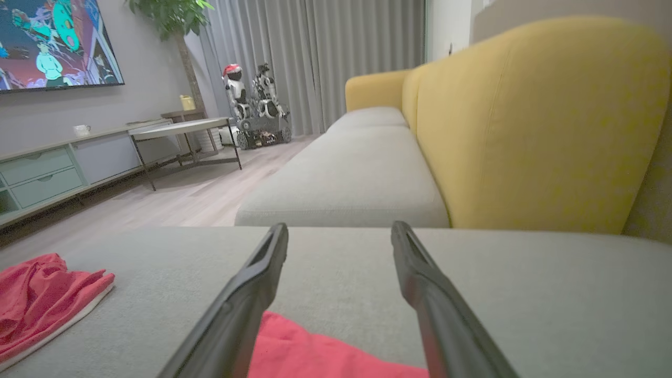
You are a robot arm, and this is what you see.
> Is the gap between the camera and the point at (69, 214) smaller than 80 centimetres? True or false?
false
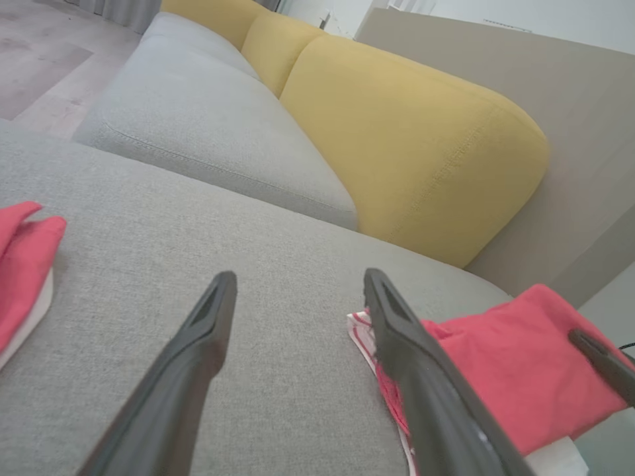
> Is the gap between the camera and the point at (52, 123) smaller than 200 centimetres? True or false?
true
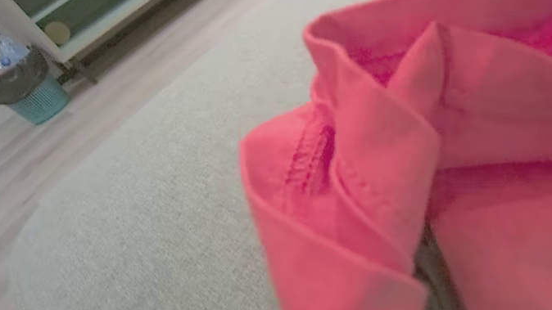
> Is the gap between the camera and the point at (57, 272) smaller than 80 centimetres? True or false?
true
